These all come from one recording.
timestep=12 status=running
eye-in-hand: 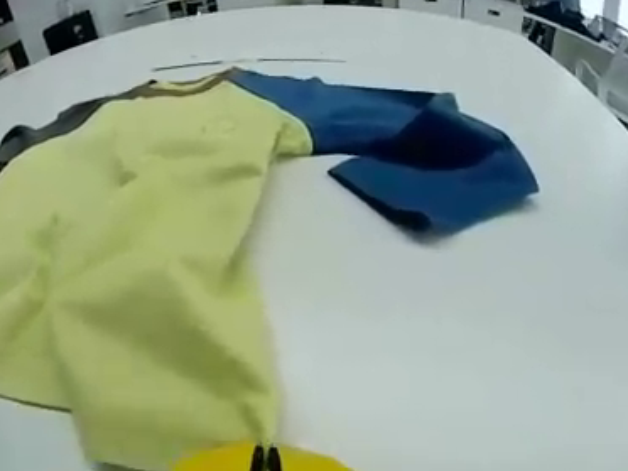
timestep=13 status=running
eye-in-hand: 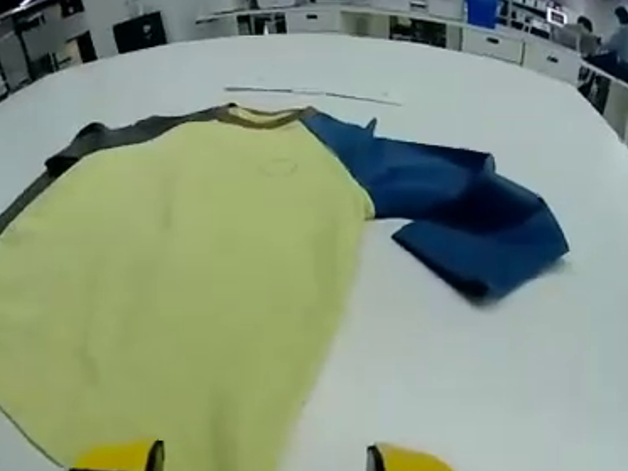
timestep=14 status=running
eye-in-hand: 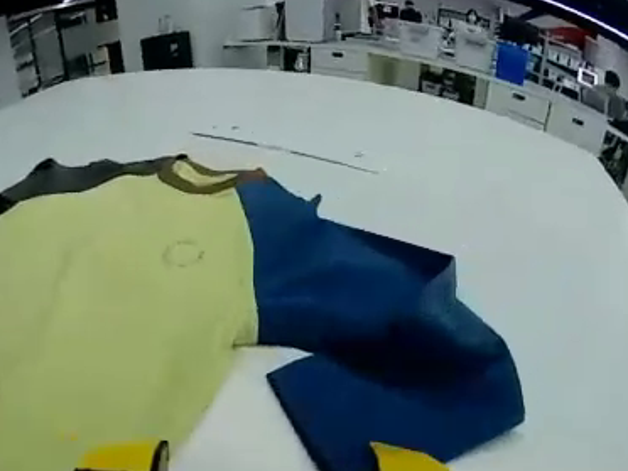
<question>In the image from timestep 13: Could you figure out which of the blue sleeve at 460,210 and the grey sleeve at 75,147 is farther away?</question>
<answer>It would be the grey sleeve.</answer>
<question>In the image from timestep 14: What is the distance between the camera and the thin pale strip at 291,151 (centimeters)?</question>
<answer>That's 46.0 centimetres.</answer>
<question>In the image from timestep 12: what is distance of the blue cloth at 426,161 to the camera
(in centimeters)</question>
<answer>Roughly 24.2 centimetres.</answer>
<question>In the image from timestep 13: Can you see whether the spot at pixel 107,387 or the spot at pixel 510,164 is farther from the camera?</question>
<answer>The spot at pixel 510,164 lies farther out.</answer>
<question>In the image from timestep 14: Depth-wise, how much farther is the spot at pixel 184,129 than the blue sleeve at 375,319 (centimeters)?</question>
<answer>The gap is 33.4 centimetres.</answer>
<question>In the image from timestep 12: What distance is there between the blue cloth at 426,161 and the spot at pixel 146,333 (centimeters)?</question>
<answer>20.9 centimetres</answer>
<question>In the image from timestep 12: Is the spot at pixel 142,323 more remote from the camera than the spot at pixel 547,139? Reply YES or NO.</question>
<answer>NO</answer>
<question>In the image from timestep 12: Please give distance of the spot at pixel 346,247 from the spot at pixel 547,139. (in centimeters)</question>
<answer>Around 26.8 centimetres, point to point.</answer>
